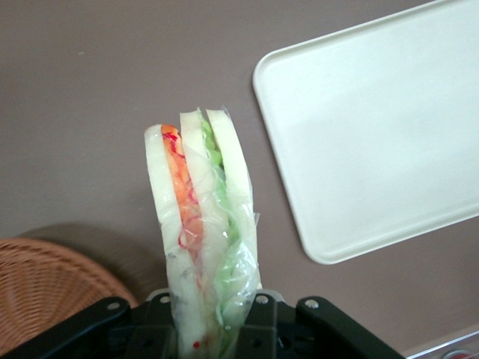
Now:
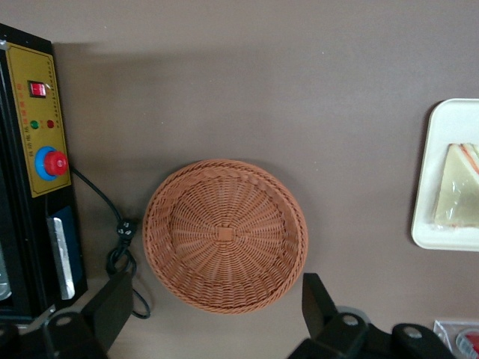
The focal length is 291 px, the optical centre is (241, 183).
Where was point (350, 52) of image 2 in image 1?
[117, 41]
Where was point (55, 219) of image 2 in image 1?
out of view
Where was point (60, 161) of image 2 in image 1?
out of view
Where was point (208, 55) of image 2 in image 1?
out of view
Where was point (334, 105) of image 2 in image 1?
[125, 116]
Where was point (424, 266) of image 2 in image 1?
[347, 288]
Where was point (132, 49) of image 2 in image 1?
out of view
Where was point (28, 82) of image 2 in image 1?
out of view
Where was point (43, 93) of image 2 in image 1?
out of view
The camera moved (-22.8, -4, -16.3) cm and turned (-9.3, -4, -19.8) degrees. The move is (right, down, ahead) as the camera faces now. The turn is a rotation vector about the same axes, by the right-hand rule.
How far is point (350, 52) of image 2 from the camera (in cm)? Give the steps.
Same point in image 1: (117, 41)
Lens distortion: small
With the camera's turn undone = (117, 41) rotated by (9.3, 4, 19.8) degrees = (196, -53)
Disparity in x = 196 − 350 = -154 px
Pixels from centre = 196 − 241 = -45 px
Depth = (focal length × move right − pixels from centre × move ahead) ÷ disparity = (291 × (-22.8) − (-45) × (-16.3)) ÷ (-154) = (-6634.8 − 733.5) ÷ (-154) = -7368.3 ÷ (-154) = 47.8 cm
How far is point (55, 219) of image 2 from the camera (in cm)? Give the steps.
Same point in image 1: out of view, so can't triangulate
Estimated depth ≈ 47.1 cm
